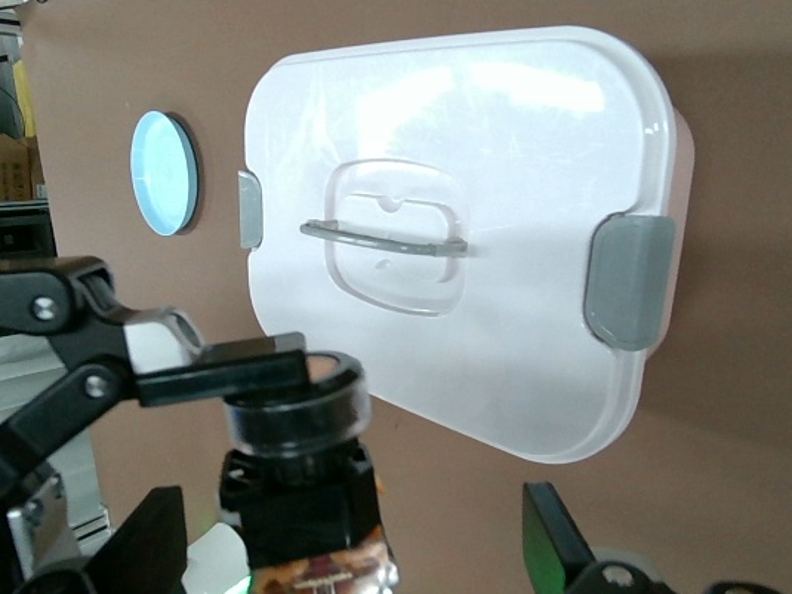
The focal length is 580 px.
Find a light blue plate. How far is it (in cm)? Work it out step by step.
Pixel: (162, 153)
Edge pixels: (158, 112), (170, 234)
Apparent size = sqrt((170 - 158)^2 + (234 - 112)^2) = 123 px
Physical size ≈ 18.3 cm
Distance = focal length * physical size / apparent size = 580 * 18.3 / 123 = 86.3 cm
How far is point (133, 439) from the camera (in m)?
1.20
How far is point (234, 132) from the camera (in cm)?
74.2
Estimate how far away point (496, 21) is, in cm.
46.4
